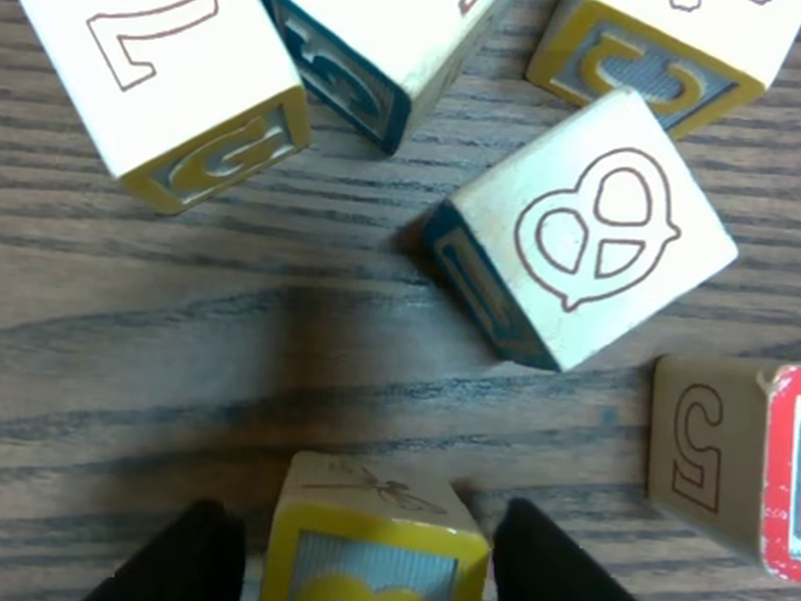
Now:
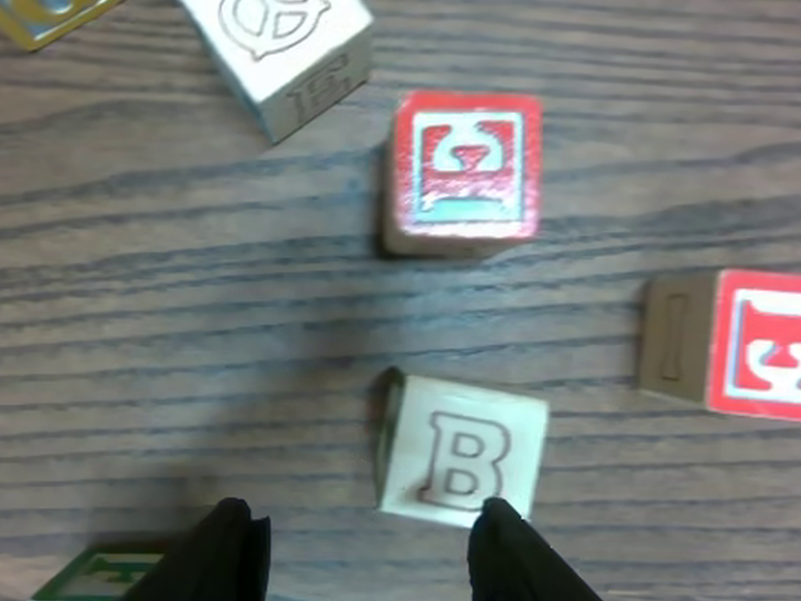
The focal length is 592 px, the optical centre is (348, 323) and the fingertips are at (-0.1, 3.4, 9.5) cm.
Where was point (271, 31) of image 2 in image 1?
[591, 268]
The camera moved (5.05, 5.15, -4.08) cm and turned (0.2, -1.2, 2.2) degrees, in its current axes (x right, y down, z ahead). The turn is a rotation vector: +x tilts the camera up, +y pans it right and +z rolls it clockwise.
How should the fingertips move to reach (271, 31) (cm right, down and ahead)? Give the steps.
Match in image 1: (591, 268)
Lens distortion: small
Without the rotation = (591, 268) rotated by (-0.2, 1.2, -2.2) degrees = (603, 260)
Shift in x = 603 - 271 = 332 px
Pixels from centre = 603 - 348 = 255 px
Depth = (focal length × move right - pixels from centre × move ahead) / shift = (592 × 5.05 - 255 × (-4.08)) / 332 = (2989.6 - (-1040.4)) / 332 = 4030 / 332 = 12.1 cm
Right of the camera = (x - centre x) × depth / focal length = (271 - 348) × 12.1 / 592 = -1.6 cm
Down from the camera = (y - centre y) × depth / focal length = (31 - 323) × 12.1 / 592 = -6.0 cm
Offset = (right, down, depth) - fingertips = (-1.6, -6.0, 12.1) - (-0.1, 3.4, 9.5) = (-1.5, -9.4, 2.6) cm
If I closed now, would that point be between the fingertips? no
